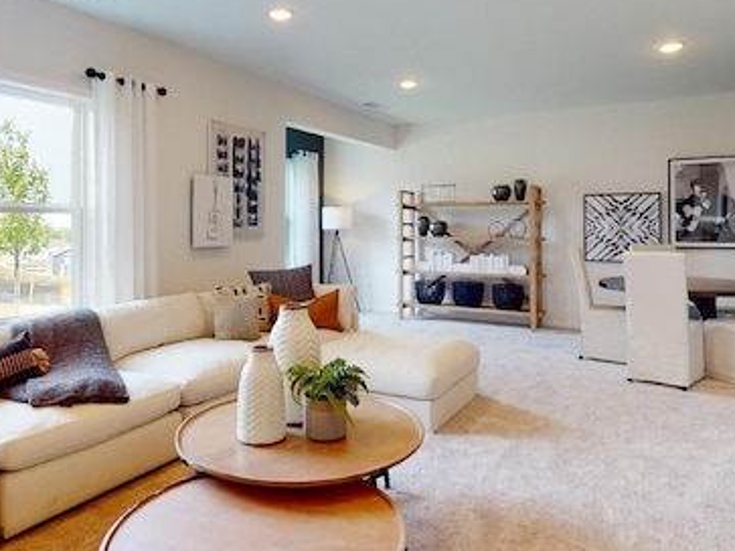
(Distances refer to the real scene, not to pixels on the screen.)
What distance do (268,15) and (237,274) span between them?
7.24ft

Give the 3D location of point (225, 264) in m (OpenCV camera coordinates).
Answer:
(-1.20, -0.10, 4.72)

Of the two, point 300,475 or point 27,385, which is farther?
point 27,385

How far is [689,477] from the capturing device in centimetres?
293

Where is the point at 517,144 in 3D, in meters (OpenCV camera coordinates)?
(1.75, -1.57, 6.85)

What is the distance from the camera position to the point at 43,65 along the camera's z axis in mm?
3230

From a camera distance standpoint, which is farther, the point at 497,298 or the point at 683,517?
the point at 497,298

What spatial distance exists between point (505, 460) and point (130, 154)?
2.90m

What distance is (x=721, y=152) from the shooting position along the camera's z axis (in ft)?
19.4

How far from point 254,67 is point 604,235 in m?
4.19

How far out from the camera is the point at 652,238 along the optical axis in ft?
20.6

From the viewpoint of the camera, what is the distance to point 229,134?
459cm

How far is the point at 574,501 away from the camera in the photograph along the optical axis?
8.67 feet

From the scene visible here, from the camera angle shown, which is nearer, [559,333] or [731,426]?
[731,426]

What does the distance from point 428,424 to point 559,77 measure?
11.2 feet

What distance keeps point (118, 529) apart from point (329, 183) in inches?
264

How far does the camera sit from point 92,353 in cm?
295

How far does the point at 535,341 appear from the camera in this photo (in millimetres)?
5980

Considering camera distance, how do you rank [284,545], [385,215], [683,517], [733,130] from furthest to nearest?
[385,215] → [733,130] → [683,517] → [284,545]

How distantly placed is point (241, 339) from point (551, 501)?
2.11 m

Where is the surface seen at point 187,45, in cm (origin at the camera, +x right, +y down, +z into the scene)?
(-135, -172, 405)

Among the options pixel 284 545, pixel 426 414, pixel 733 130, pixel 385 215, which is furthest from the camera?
pixel 385 215

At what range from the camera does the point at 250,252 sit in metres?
4.99
